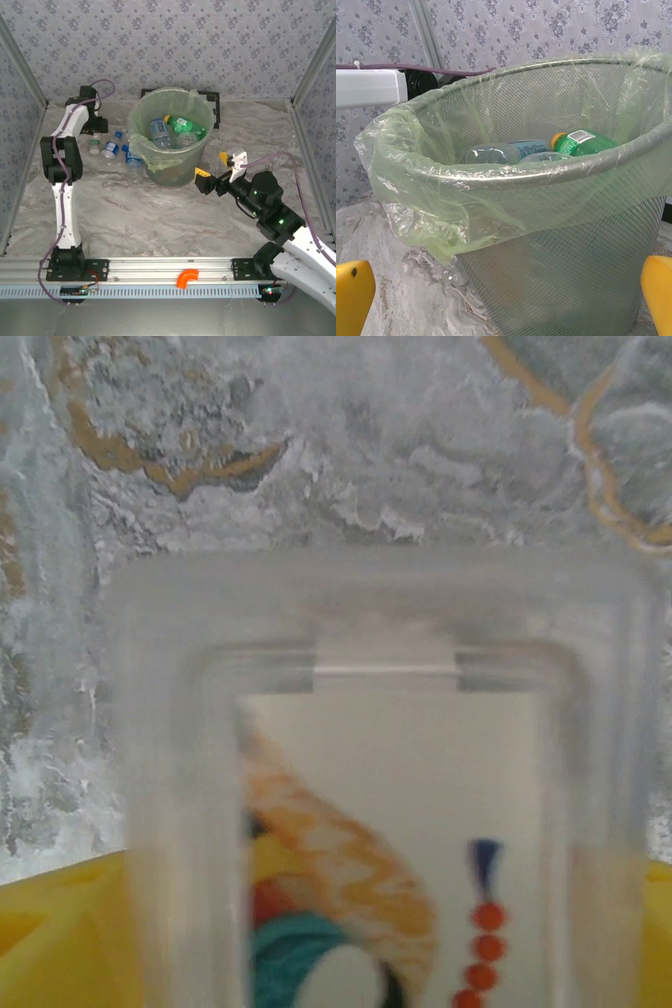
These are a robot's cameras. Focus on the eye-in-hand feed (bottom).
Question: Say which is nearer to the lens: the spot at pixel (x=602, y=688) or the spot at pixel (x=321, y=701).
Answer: spot at pixel (x=321, y=701)

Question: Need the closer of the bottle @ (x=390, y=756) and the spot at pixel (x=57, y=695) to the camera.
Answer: bottle @ (x=390, y=756)

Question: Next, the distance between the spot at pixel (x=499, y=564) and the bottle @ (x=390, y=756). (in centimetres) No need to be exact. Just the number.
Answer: 5

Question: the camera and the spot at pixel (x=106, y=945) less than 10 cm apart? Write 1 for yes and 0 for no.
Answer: 1

